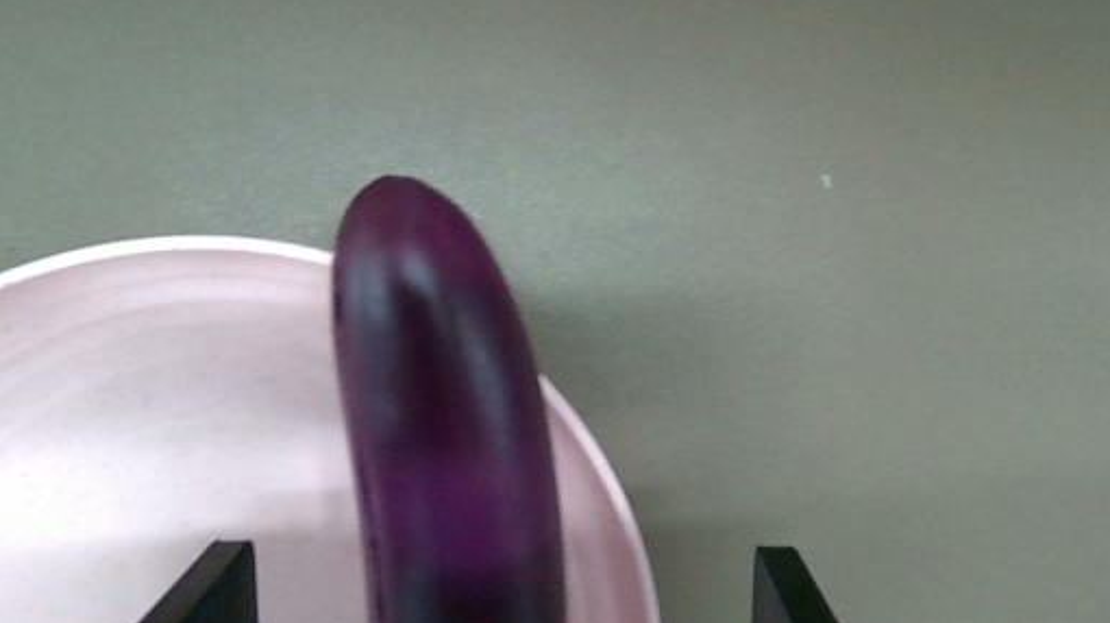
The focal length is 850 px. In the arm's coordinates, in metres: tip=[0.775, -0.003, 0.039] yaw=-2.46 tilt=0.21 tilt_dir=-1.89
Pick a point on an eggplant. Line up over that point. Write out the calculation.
Eggplant: pixel (445, 495)
Spot straight below the gripper: (508, 561)
Offset right in the picture: about -0.012 m
Offset up in the picture: about 0.016 m
Picture right, in the arm's axes = (cos(yaw), sin(yaw)) = (cos(-2.46), sin(-2.46)) = (-0.777, -0.630)
Picture up, in the arm's axes = (-sin(yaw), cos(yaw)) = (0.630, -0.777)
Move = offset right * picture right + offset up * picture up = -0.012 * (-0.777, -0.630) + 0.016 * (0.630, -0.777) = (0.019, -0.005) m
Goal = tip + move = (0.775, -0.003) + (0.019, -0.005) = (0.794, -0.008) m
Distance to move = sqrt(0.019^2 + (-0.005)^2) = 0.01965 m
Already lined up (within 0.02 m)? 0.01965 < 0.02, so yes
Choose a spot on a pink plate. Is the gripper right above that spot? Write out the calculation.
Pink plate: pixel (77, 430)
Spot straight below the gripper: (508, 561)
Offset right in the picture: about -0.091 m
Offset up in the picture: about 0.022 m
Picture right, in the arm's axes = (cos(yaw), sin(yaw)) = (cos(-2.46), sin(-2.46)) = (-0.777, -0.630)
Picture up, in the arm's axes = (-sin(yaw), cos(yaw)) = (0.630, -0.777)
Move = offset right * picture right + offset up * picture up = -0.091 * (-0.777, -0.630) + 0.022 * (0.630, -0.777) = (0.085, 0.040) m
Goal = tip + move = (0.775, -0.003) + (0.085, 0.040) = (0.860, 0.037) m
Distance to move = sqrt(0.085^2 + 0.040^2) = 0.094 m
Lined up (within 0.02 m)? 0.094 >= 0.02, so no
